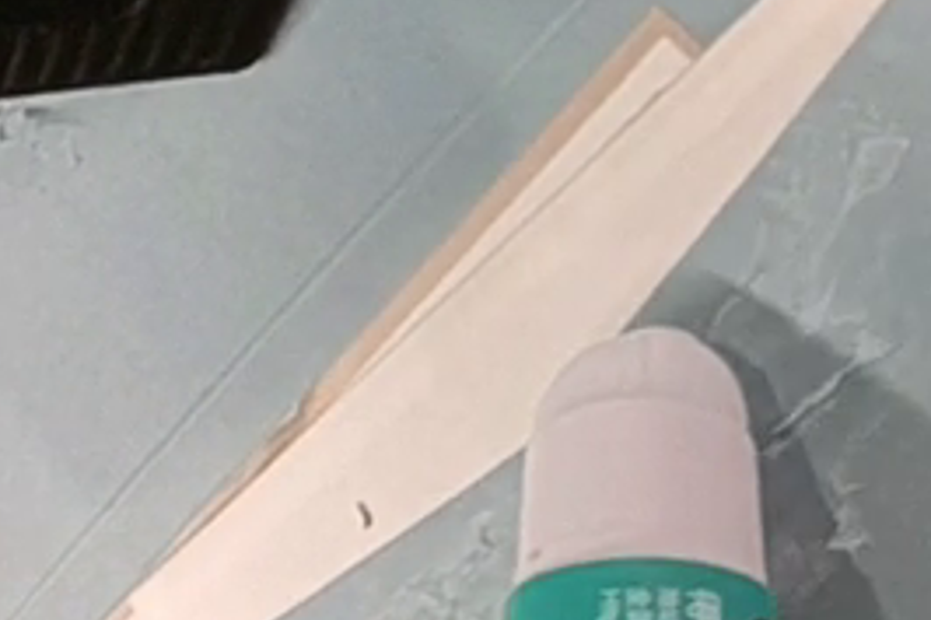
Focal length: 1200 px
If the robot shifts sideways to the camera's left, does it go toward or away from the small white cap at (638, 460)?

away from

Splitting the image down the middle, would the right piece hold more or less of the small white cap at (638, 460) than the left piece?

more

